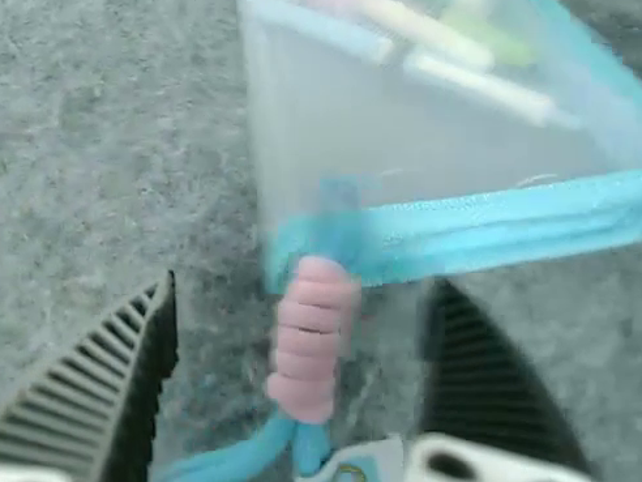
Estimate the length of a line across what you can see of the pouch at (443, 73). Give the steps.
Actual size ≈ 13.3 cm
Endpoints: (249, 99), (611, 51)
Size in the image = sqrt((611 - 249)^2 + (99 - 51)^2) = 365 px
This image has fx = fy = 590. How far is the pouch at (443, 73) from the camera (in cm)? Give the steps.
Depth = focal length * actual size / size in the image = 590 * 13.3 / 365 = 21.5 cm
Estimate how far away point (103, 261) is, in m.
0.201
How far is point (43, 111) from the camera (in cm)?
23.0
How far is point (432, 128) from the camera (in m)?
0.207
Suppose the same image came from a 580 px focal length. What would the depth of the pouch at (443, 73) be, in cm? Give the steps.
Depth = focal length * actual size / size in the image = 580 * 13.3 / 365 = 21.1 cm
